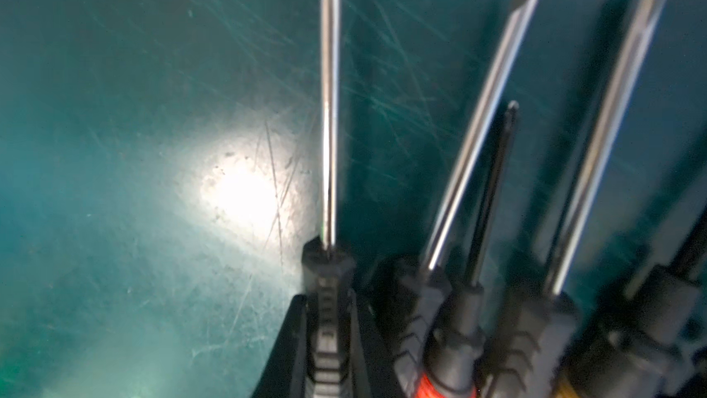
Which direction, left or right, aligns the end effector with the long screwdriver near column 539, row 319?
right
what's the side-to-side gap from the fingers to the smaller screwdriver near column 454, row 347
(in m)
0.034 m right
